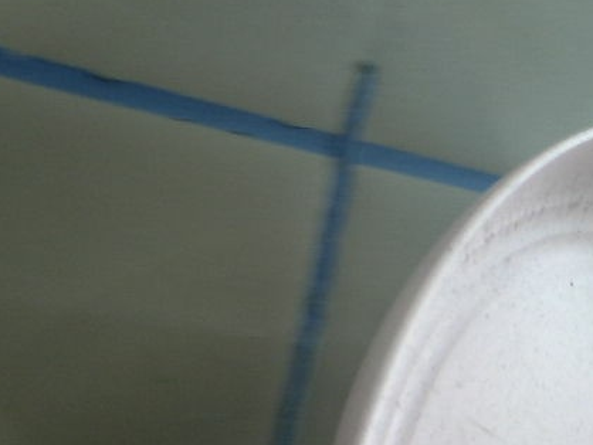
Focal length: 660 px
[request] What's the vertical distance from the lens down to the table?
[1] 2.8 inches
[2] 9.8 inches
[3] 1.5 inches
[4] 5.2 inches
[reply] 2
